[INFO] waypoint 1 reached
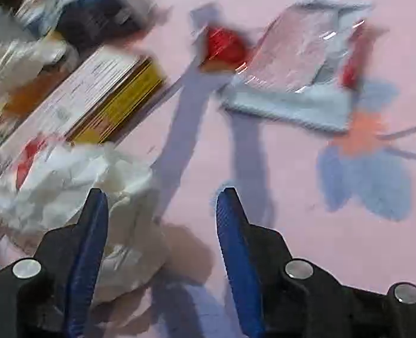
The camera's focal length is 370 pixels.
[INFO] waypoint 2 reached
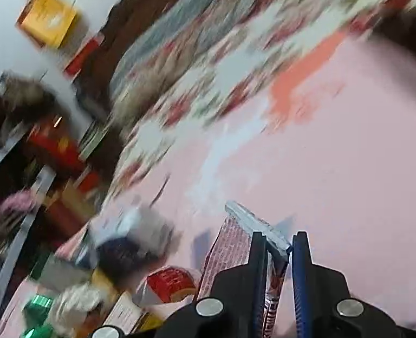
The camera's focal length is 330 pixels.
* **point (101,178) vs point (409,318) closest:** point (409,318)
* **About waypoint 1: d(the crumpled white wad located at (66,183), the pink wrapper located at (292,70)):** 13 cm
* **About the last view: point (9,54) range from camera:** 216 cm
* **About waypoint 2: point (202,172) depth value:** 42 cm
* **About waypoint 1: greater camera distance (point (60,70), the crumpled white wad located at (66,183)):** point (60,70)
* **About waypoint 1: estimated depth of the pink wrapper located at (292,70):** 19 cm
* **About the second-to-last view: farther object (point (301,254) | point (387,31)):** point (387,31)
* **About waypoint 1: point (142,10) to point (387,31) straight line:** 20 cm
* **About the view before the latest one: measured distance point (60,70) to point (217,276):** 18 cm
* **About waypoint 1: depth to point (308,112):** 17 cm
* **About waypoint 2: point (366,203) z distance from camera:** 19 cm
